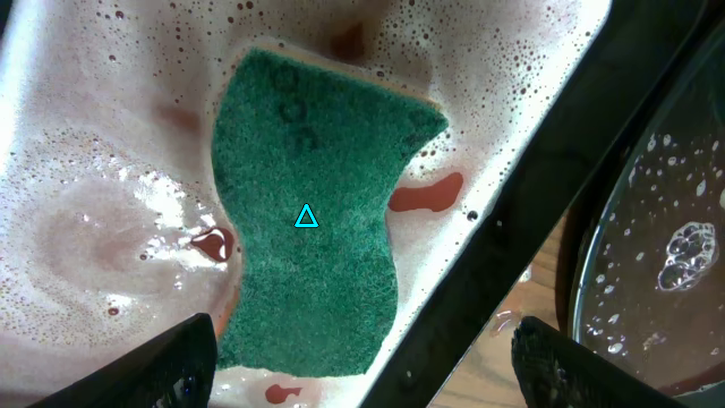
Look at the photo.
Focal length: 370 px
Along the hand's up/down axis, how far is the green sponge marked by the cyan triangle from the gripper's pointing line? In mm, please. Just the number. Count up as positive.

16

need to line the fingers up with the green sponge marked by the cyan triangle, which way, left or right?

left

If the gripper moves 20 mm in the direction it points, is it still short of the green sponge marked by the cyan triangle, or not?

yes

